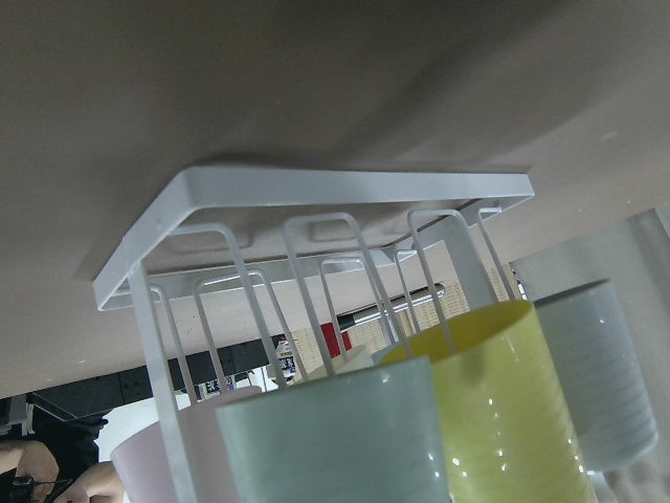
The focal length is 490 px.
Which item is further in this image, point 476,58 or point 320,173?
point 320,173

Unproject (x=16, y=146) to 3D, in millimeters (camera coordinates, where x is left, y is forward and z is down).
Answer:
(80, 121, -27)

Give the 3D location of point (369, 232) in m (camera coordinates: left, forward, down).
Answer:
(-0.022, 0.323, -0.015)

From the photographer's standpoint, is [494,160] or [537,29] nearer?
[537,29]

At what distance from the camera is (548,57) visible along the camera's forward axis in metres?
0.16

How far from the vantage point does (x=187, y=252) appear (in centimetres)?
24.7

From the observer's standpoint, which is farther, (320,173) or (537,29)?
(320,173)

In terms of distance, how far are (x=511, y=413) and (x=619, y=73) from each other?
0.460 feet

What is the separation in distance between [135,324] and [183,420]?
205mm

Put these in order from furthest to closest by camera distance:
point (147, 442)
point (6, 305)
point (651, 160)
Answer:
point (651, 160)
point (6, 305)
point (147, 442)

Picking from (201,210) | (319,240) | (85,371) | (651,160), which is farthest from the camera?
(85,371)

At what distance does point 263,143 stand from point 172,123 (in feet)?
0.11

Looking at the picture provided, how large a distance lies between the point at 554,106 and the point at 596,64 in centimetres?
2.9

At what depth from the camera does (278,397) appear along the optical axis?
0.448 ft

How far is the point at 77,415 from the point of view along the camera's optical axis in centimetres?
64.6

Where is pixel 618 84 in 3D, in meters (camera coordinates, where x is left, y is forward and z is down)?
(-0.118, 0.202, -0.071)

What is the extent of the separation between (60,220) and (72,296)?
0.11 m

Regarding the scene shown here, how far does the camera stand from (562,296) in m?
0.25

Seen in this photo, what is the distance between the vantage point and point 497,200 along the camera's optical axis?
1.011 ft

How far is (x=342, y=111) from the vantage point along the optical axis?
0.509 ft

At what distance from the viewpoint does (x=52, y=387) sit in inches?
24.73

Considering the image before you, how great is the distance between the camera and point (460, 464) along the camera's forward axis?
194 millimetres

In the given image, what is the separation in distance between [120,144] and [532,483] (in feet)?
0.62
